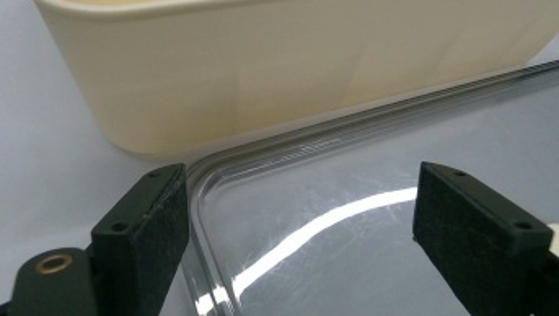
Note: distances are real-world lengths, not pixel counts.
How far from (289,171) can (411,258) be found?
0.064 meters

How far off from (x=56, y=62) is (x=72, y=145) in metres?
0.060

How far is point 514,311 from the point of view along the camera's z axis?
70 mm

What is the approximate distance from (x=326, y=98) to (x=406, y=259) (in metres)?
0.081

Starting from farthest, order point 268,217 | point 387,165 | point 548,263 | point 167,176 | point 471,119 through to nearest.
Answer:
point 471,119 → point 387,165 → point 268,217 → point 167,176 → point 548,263

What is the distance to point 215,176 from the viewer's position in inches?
6.23

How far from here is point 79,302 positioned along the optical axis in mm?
52

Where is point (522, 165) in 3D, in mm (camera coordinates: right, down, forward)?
(128, 4, 191)

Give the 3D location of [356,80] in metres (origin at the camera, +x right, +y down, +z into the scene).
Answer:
(0.036, -0.037, 0.171)

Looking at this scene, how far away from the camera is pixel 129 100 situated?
12.8 cm

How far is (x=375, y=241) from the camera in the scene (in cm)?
15.2

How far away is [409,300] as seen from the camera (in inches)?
5.47

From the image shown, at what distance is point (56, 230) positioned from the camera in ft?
0.441

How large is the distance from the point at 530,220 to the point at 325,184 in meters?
0.099

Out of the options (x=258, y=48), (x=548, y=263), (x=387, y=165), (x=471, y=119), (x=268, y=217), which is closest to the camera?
(x=548, y=263)

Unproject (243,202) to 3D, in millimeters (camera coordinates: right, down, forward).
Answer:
(-16, 20, 153)

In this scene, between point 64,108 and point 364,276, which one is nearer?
point 364,276

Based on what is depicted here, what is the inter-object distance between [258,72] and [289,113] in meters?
0.036

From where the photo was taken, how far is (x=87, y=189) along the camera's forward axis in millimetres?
146

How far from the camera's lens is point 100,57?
109 mm

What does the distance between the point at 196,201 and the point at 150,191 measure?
0.233ft

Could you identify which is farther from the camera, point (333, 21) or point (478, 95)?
point (478, 95)

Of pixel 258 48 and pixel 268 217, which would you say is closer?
pixel 258 48
